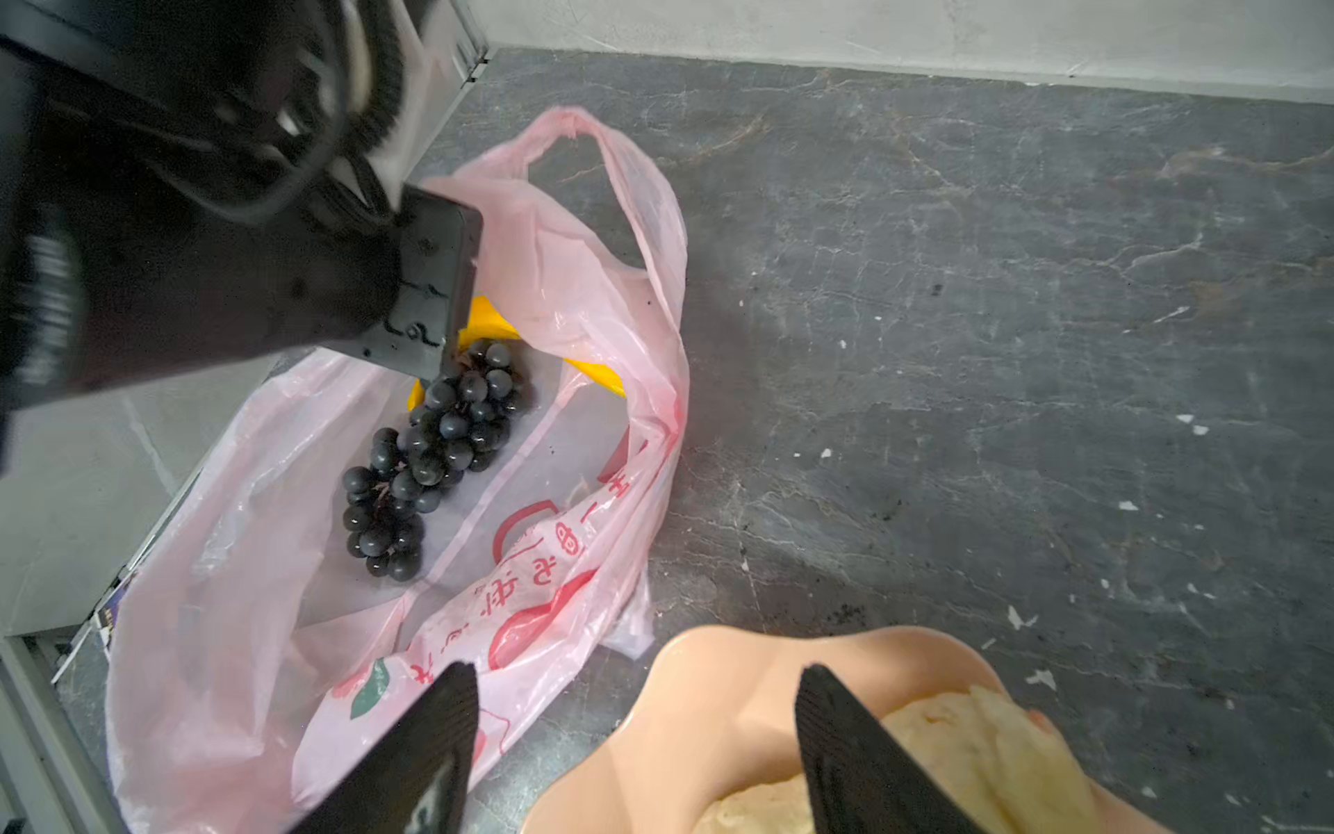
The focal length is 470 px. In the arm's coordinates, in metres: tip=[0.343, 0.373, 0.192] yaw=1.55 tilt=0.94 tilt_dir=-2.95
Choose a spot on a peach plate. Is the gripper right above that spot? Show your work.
Peach plate: pixel (706, 737)
Going straight down, the gripper lands at: (710, 666)
Gap right in the picture ≈ -0.008 m
Gap up in the picture ≈ -0.028 m
Picture right, in the arm's axes = (cos(yaw), sin(yaw)) = (cos(1.55), sin(1.55)) = (0.021, 1.000)
Picture up, in the arm's axes = (-sin(yaw), cos(yaw)) = (-1.000, 0.021)
Move = gap right × picture right + gap up × picture up = -0.008 × (0.021, 1.000) + (-0.028) × (-1.000, 0.021) = (0.028, -0.009) m
Goal = tip + move = (0.343, 0.373) + (0.028, -0.009) = (0.371, 0.364) m
Length of the move = √(0.028² + (-0.009)²) = 0.029 m
Lined up (within 0.02 m)? 0.029 ≥ 0.02, so no
